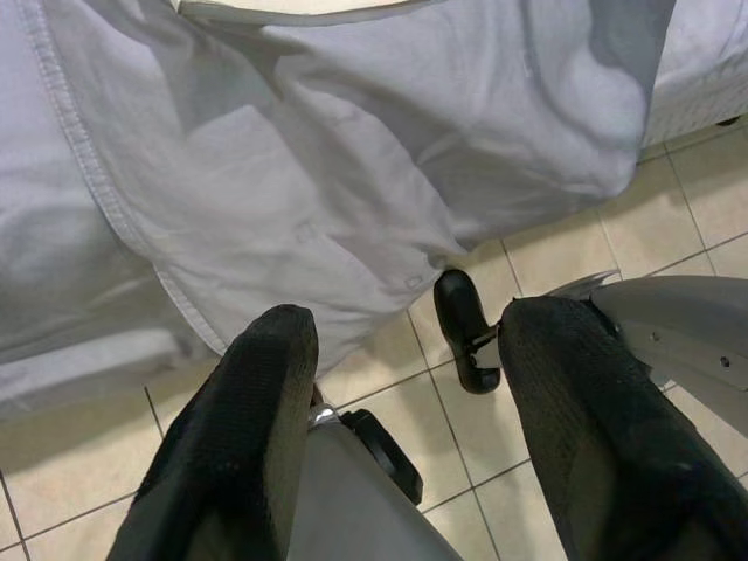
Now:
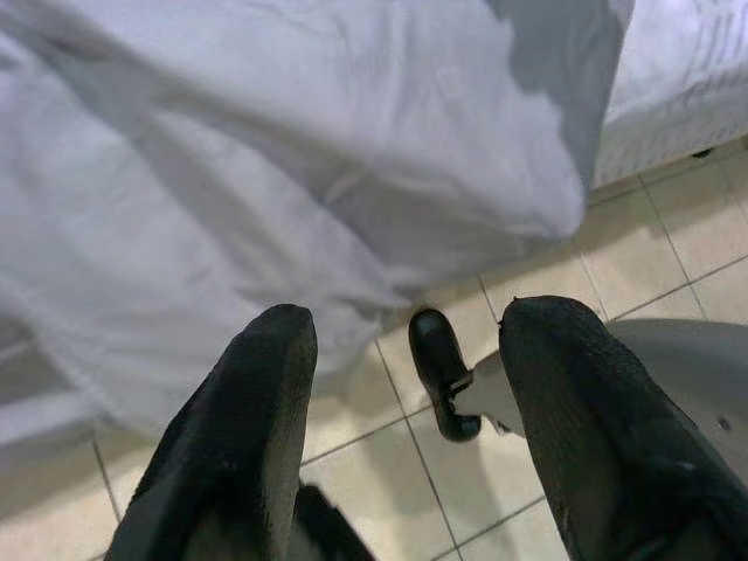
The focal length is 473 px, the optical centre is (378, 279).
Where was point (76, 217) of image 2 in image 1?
[216, 170]
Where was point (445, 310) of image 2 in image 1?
[469, 271]
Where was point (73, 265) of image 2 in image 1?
[206, 211]
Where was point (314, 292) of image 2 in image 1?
[398, 240]
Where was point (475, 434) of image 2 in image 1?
[493, 386]
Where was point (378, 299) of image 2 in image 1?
[445, 248]
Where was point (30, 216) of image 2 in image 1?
[179, 169]
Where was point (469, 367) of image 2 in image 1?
[490, 324]
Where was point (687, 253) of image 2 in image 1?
[705, 220]
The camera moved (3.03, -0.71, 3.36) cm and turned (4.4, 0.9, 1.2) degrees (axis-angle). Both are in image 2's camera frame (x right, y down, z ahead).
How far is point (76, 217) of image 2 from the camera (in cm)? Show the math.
Same point in image 1: (216, 170)
Lens distortion: small
With the camera's turn undone = (216, 170) rotated by (-4.4, -0.9, -1.2) degrees = (208, 211)
Parallax in x = 208 - 76 = 132 px
Pixels from centre = 208 - 378 = -170 px
Depth = (focal length * move right - pixels from centre * move ahead) / parallax = (473 * 3.03 - (-170) * 3.36) / 132 = (1433.19 - (-571.2)) / 132 = 2004.39 / 132 = 15.2 cm
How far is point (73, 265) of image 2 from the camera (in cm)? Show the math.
Same point in image 1: (206, 211)
Lens distortion: small
With the camera's turn undone = (206, 211) rotated by (-4.4, -0.9, -1.2) degrees = (198, 251)
Parallax in x = 198 - 73 = 125 px
Pixels from centre = 198 - 378 = -180 px
Depth = (focal length * move right - pixels from centre * move ahead) / parallax = (473 * 3.03 - (-180) * 3.36) / 125 = (1433.19 - (-604.8)) / 125 = 2037.99 / 125 = 16.3 cm
